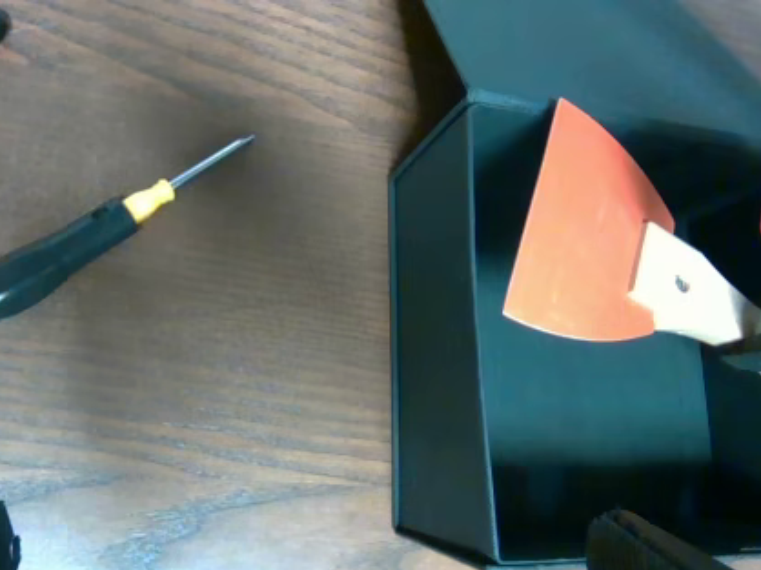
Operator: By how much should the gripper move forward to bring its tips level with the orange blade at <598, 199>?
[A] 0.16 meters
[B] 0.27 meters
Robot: A
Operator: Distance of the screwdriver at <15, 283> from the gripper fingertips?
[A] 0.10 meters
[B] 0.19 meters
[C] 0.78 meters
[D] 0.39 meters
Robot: B
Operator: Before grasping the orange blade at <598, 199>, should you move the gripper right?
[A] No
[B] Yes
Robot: B
